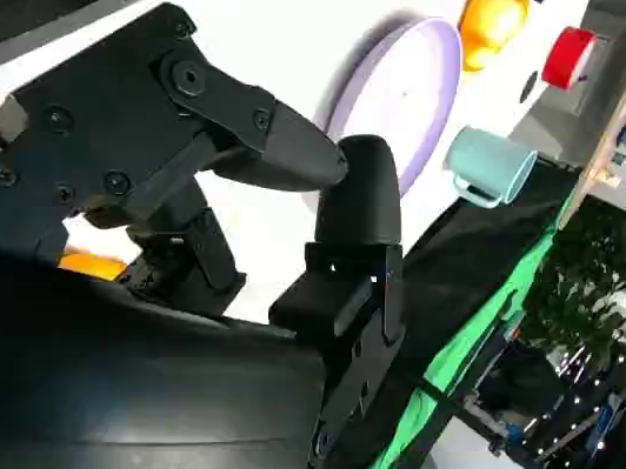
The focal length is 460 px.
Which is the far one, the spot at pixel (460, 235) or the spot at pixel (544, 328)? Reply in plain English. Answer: Given the spot at pixel (460, 235) and the spot at pixel (544, 328), the farther one from the lens is the spot at pixel (544, 328).
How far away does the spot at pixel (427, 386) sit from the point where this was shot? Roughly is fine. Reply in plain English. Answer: Looking through the camera, the spot at pixel (427, 386) is about 894mm away.
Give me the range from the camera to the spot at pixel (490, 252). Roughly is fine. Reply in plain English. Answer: The spot at pixel (490, 252) sits 1050mm from the camera.
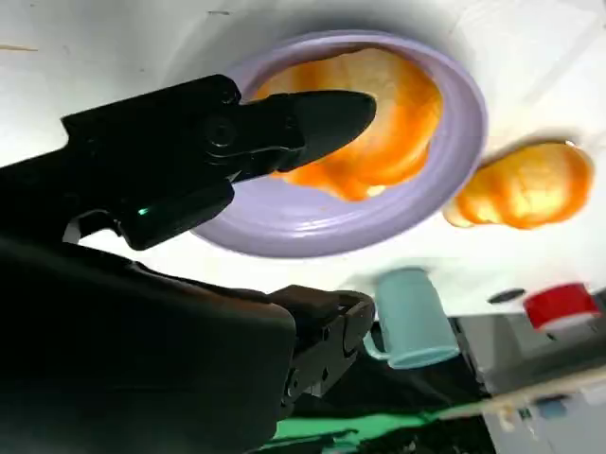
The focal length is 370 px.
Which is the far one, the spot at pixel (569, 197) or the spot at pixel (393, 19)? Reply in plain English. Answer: Given the spot at pixel (569, 197) and the spot at pixel (393, 19), the farther one from the lens is the spot at pixel (569, 197).
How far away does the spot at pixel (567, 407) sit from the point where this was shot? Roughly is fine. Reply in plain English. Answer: Looking through the camera, the spot at pixel (567, 407) is about 1843mm away.
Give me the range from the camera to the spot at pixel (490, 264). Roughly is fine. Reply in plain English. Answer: The spot at pixel (490, 264) sits 456mm from the camera.
